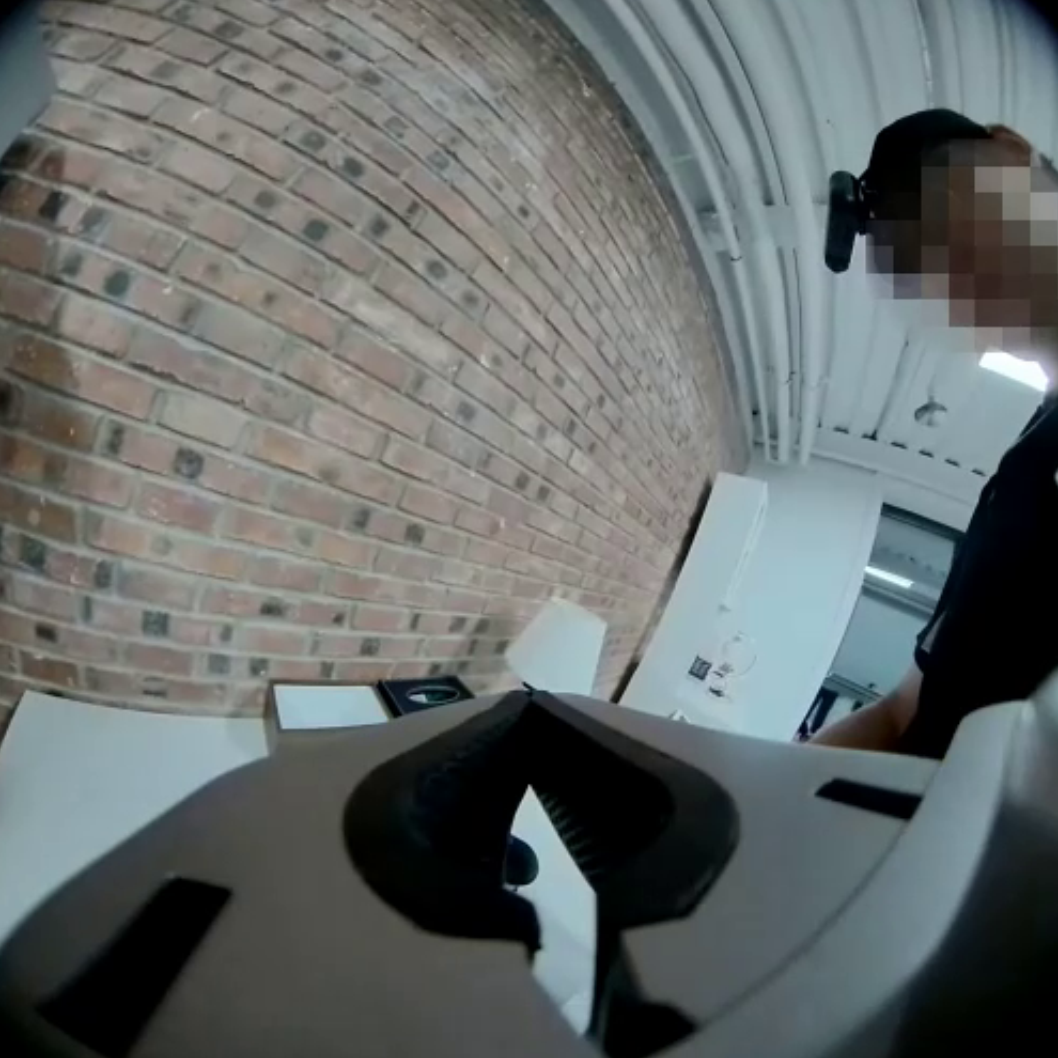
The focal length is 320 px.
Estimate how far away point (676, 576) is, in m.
1.782
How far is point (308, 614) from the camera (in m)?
0.467
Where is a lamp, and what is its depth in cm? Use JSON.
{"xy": [554, 655], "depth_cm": 65.7}
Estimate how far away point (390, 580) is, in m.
0.560
